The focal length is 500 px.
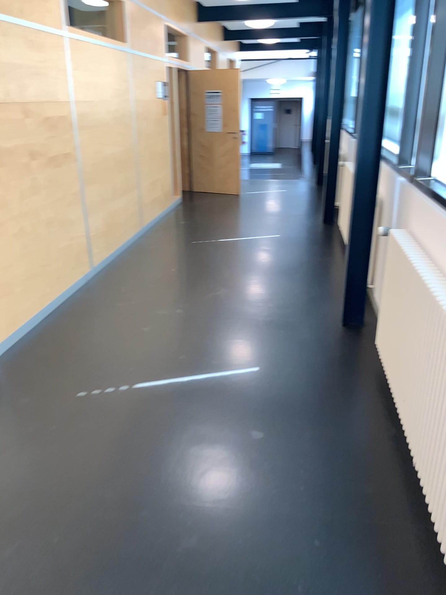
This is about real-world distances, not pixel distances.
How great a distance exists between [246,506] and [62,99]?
11.2 ft

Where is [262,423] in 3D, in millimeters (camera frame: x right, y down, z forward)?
(210, 686, 2576)

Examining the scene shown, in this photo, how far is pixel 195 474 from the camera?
222cm

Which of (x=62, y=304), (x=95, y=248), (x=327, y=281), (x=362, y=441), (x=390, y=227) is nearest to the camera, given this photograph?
(x=362, y=441)

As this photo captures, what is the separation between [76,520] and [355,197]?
8.59ft

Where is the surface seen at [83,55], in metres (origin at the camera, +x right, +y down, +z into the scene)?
(-1.21, -2.05, 4.32)

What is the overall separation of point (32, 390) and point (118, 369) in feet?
1.68

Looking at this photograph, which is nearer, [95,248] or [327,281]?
[327,281]

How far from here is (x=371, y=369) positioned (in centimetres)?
306

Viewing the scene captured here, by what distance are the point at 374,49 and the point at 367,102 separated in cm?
31

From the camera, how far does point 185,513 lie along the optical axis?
6.59 feet

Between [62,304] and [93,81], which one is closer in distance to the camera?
[62,304]

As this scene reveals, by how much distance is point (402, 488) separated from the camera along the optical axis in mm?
2121

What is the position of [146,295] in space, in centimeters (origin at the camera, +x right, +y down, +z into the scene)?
(-65, 4, 426)

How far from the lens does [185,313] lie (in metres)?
3.88

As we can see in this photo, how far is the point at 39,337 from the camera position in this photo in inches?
139

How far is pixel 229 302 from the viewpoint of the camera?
13.4 feet

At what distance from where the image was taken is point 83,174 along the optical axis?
447cm

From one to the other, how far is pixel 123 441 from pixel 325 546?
1.07 metres

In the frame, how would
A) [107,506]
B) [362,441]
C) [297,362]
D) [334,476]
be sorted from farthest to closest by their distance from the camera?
[297,362], [362,441], [334,476], [107,506]

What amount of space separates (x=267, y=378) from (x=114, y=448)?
3.33 feet

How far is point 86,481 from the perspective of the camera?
218 cm

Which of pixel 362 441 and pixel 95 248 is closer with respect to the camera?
pixel 362 441
